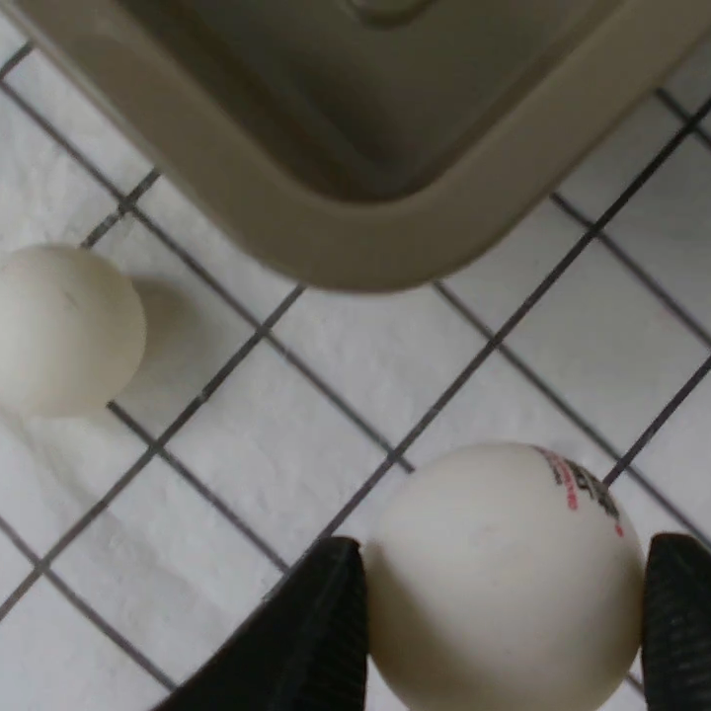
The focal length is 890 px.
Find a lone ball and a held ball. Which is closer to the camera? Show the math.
Lone ball: at (51, 329), depth ≈ 20.4 cm
Held ball: at (504, 583), depth ≈ 10.8 cm
Compare the depths: 10.8 < 20.4
Answer: held ball
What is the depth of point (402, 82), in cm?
24.2
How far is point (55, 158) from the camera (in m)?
0.238
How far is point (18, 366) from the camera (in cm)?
20.4
